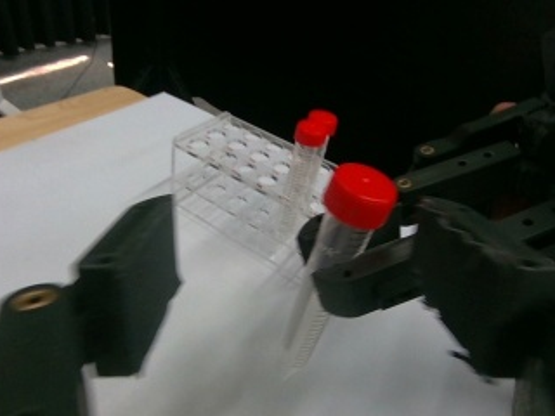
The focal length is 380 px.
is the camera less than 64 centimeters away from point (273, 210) yes
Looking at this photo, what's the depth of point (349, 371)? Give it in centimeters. Estimated at 26.4 centimeters.
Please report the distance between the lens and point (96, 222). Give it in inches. Point (96, 222) sits about 12.7 inches away.
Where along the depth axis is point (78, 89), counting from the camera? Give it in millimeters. It's about 1782 millimeters away.
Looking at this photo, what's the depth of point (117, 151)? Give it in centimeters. 41.0 centimeters or so.
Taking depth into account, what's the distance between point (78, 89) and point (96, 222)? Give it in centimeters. About 176.9 centimeters.
